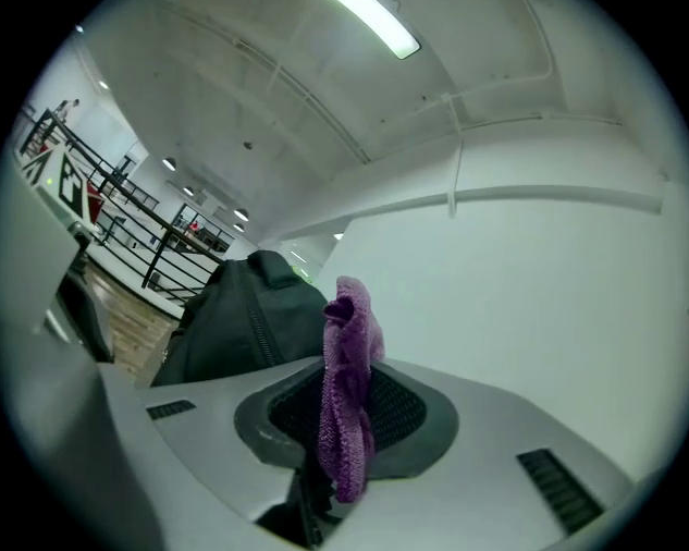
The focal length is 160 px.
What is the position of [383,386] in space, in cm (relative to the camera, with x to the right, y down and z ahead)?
(2.2, 6.2, 8.1)

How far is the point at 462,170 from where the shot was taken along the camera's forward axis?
86.2cm

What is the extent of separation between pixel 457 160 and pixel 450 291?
103.8cm

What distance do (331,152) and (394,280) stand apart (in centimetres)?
264.8

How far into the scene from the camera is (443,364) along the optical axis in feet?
1.673

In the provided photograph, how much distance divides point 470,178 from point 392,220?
61.0cm

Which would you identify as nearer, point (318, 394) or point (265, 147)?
point (318, 394)

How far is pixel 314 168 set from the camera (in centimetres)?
285.2

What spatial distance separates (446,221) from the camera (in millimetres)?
825

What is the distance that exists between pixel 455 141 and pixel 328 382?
6.430 ft

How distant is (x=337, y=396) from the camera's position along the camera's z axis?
8.6 centimetres

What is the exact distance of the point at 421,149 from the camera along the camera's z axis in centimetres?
140.7

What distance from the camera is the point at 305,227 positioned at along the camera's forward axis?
2507 mm

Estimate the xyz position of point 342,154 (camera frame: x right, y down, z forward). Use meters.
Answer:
(-0.045, -1.995, 2.349)

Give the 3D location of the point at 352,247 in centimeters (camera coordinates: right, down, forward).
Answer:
(6.3, -22.9, 134.2)

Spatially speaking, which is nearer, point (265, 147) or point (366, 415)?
point (366, 415)

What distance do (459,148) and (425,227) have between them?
89.1cm

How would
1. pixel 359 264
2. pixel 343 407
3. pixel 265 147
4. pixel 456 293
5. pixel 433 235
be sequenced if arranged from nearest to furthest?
pixel 343 407 < pixel 456 293 < pixel 433 235 < pixel 359 264 < pixel 265 147

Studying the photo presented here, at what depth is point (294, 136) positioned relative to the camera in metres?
2.343

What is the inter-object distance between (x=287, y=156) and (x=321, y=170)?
2.465 feet

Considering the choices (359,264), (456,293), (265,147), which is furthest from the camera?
(265,147)

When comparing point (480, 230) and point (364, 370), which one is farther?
point (480, 230)

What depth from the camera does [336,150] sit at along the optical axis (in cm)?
232.6
